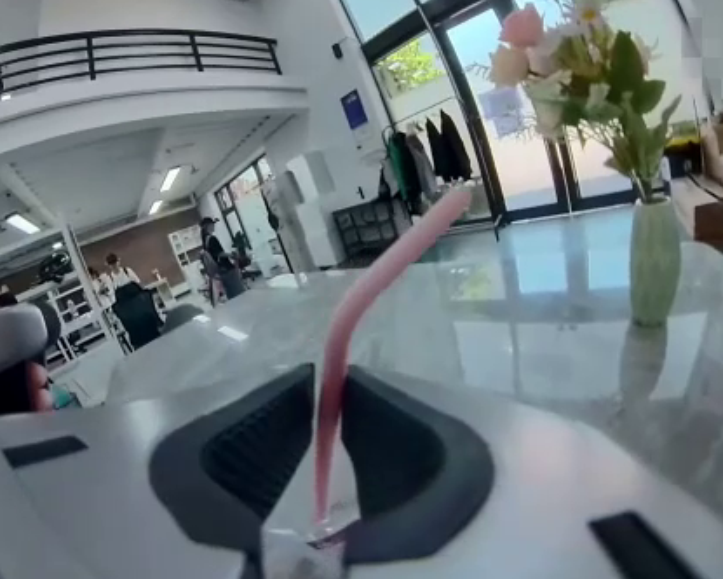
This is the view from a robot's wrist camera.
Tell me the distance from the camera to pixel 182,25. [cm] 181
Tell me the distance from the camera to pixel 364,218. [cm] 339
Tell me the distance from the camera to pixel 253,65. [cm] 260
Tell me the distance from the camera to pixel 108,161. [cm] 231
Tell me the distance from the camera to pixel 544,189. [cm] 249
Tell me the distance from the camera to pixel 321,49. [cm] 253
Pixel 148,107 — depth, in cm? 167
